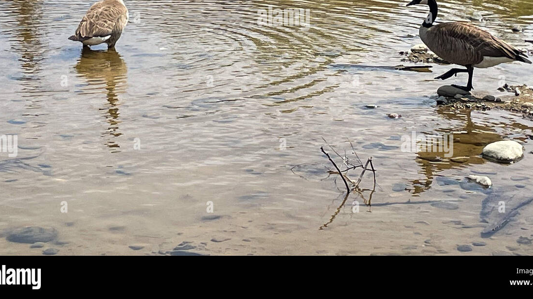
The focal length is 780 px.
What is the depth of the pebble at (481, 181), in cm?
625.8
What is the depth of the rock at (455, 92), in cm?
831.2
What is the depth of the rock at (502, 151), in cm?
675.8
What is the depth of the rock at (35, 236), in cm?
523.0
